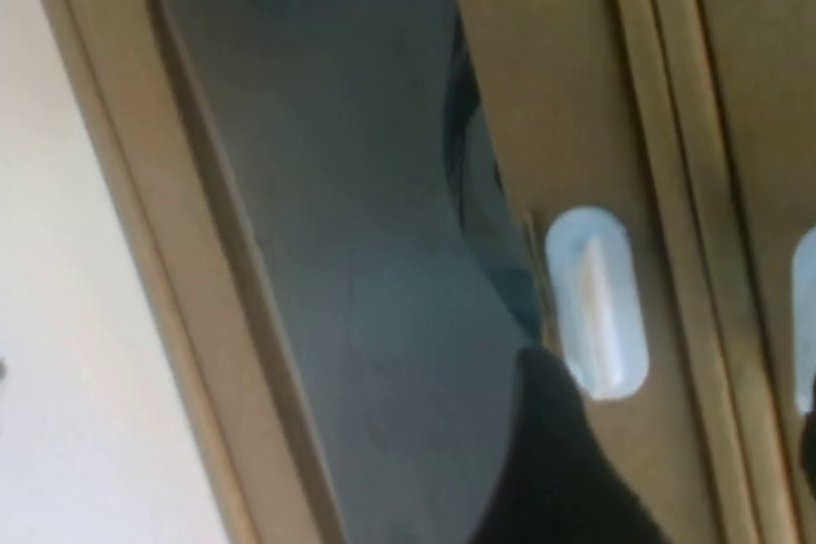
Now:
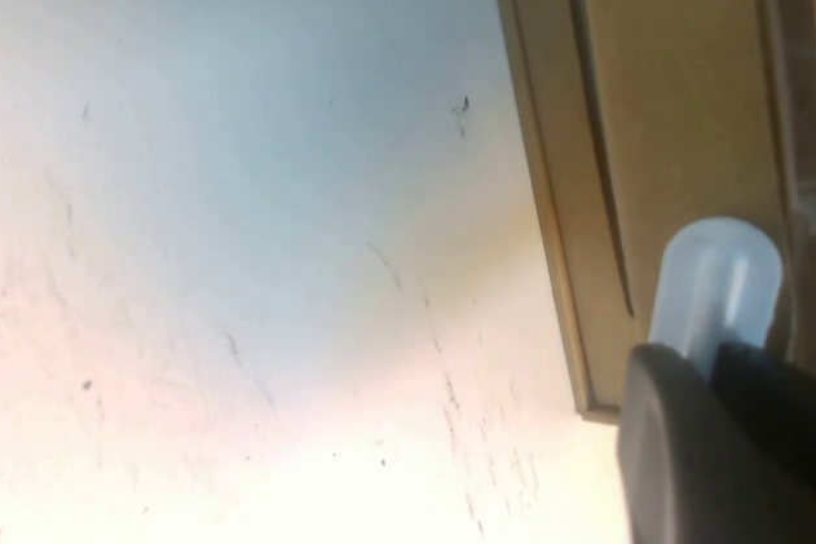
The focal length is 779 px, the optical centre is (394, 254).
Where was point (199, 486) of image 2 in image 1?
out of view
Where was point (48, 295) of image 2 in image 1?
out of view
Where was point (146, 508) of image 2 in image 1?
out of view
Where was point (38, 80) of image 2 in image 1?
out of view
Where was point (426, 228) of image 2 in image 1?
out of view
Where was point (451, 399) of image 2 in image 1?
out of view
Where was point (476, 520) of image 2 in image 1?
out of view
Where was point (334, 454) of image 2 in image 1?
out of view
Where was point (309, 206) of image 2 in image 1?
out of view
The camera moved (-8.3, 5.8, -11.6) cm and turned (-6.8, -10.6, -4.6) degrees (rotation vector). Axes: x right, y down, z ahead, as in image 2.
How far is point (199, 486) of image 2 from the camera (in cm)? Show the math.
Match in image 1: out of view, so can't triangulate
Estimated depth: about 21.6 cm
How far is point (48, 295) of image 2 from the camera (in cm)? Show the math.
Match in image 1: out of view, so can't triangulate
Estimated depth: about 18.7 cm
